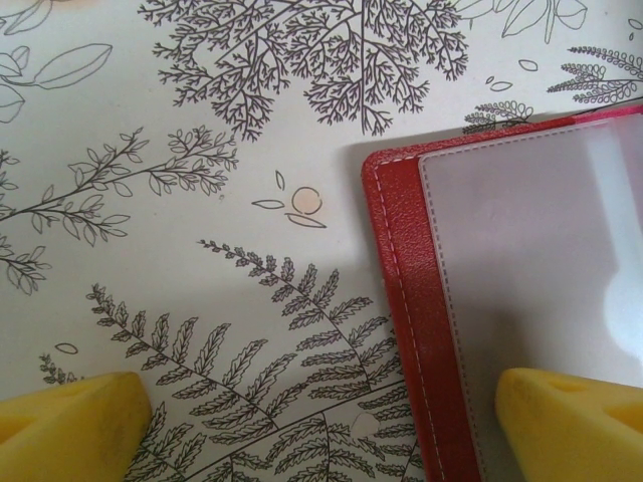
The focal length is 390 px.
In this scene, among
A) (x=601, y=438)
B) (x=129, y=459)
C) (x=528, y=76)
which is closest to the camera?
(x=601, y=438)

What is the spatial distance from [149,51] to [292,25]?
0.124ft

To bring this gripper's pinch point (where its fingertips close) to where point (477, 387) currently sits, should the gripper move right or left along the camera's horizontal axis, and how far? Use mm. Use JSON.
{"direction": "right", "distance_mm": 36}

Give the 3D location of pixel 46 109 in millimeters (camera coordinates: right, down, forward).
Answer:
(-70, -33, 97)

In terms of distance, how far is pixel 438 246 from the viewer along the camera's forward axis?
3.81 inches

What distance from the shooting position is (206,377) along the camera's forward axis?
95 millimetres

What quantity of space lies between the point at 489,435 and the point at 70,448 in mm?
91

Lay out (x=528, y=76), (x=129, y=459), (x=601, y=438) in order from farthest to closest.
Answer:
(x=528, y=76) > (x=129, y=459) > (x=601, y=438)

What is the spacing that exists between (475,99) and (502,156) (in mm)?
18

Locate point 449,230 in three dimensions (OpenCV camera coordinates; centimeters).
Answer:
(3.1, -0.3, 9.7)

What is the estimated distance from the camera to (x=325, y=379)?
0.10m

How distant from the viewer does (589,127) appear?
10.3 centimetres

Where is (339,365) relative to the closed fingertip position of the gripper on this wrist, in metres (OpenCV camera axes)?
(0.002, -0.003, 0.004)

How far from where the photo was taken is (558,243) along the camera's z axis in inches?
3.87

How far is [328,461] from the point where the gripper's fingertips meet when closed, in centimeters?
2.0

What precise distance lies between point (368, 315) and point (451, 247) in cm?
2.7

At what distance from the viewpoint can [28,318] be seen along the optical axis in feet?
0.31

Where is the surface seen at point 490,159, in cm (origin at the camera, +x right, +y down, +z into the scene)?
(4.2, -2.1, 9.9)

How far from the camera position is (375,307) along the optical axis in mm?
99

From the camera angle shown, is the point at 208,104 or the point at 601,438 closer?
the point at 601,438

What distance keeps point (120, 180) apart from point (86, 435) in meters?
0.06

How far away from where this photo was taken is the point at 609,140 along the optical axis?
0.337 ft

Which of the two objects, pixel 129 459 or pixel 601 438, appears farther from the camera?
pixel 129 459

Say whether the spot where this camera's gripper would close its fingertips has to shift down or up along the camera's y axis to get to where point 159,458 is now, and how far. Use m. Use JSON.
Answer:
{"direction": "down", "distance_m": 0.018}

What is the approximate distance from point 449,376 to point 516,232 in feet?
0.13

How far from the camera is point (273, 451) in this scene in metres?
0.10
